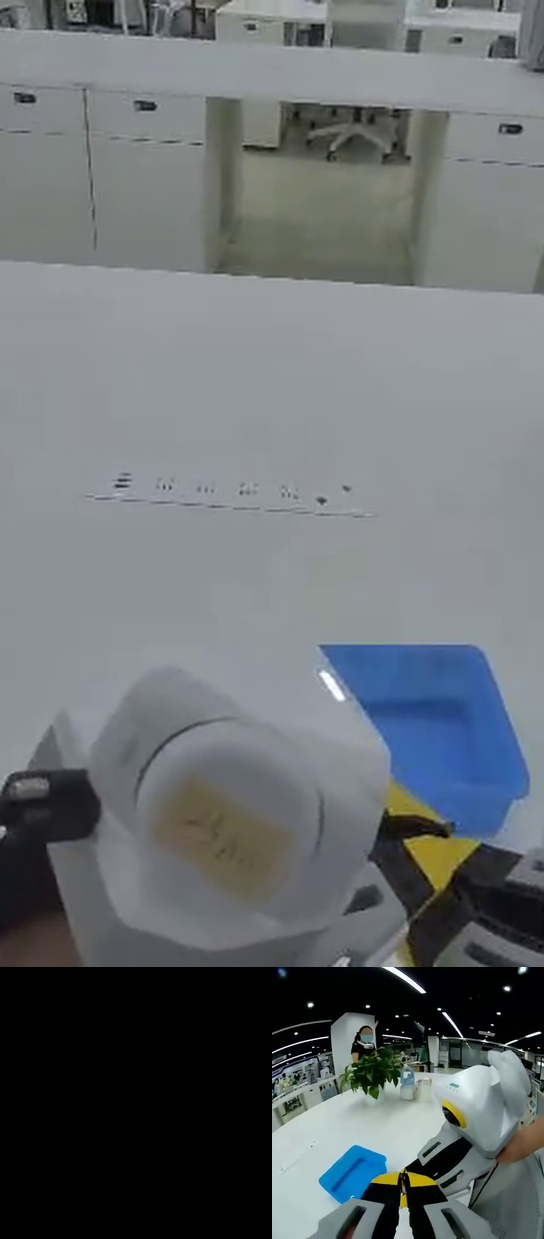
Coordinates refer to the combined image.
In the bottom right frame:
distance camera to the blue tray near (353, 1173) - 27.4cm
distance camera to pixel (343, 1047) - 245.7cm
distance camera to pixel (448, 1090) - 8.7cm
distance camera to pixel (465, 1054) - 494.9cm
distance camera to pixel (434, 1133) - 44.0cm
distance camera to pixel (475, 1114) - 7.0cm
